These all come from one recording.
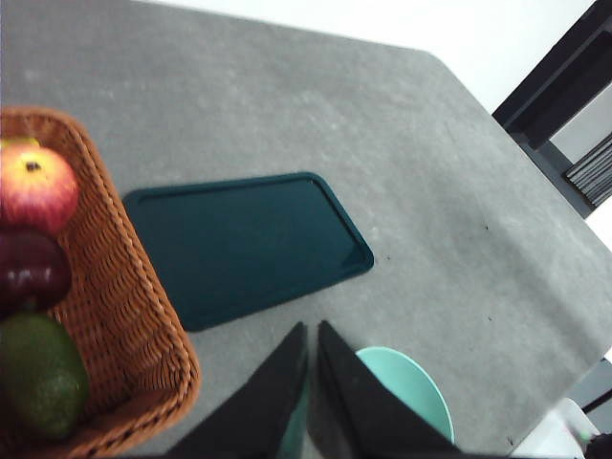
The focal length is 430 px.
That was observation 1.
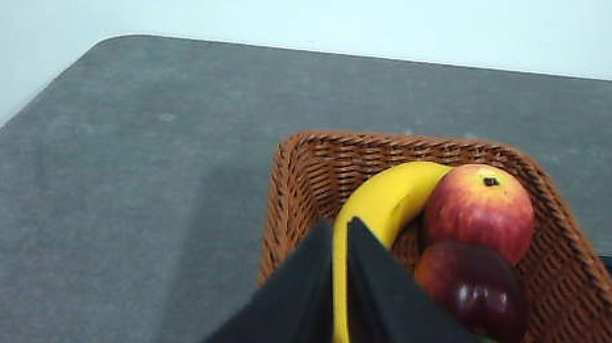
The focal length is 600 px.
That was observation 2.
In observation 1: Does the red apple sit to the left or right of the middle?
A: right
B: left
B
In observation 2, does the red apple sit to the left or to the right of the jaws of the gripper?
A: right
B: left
A
